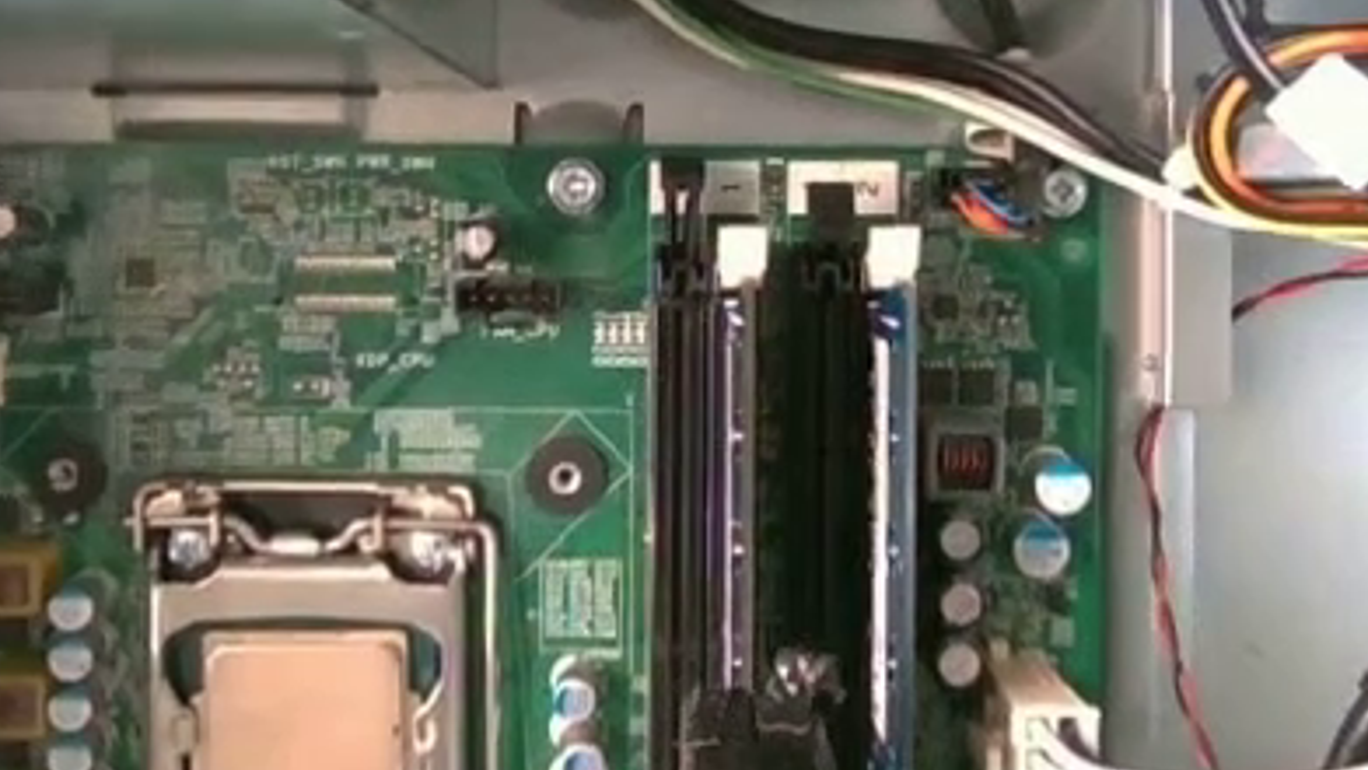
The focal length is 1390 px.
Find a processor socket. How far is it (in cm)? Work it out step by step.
Location: (309, 733)
Edges: (198, 737), (412, 745)
Size in the image = √((412 - 198)² + (745 - 737)²) = 214 px
Real size ≈ 3.1 cm
Distance = focal length × real size / size in the image = 1390 × 3.1 / 214 = 20.1 cm
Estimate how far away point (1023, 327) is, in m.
0.207
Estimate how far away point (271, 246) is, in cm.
20.6
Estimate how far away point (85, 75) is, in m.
0.194
